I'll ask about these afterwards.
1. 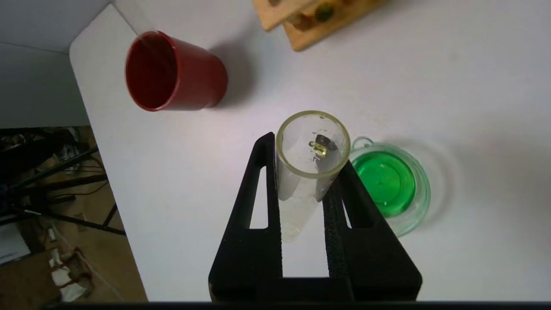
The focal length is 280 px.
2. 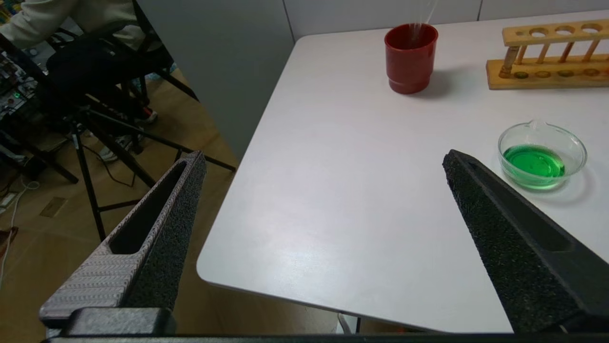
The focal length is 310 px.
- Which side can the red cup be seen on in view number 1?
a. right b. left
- b
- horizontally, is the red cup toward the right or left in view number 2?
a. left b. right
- b
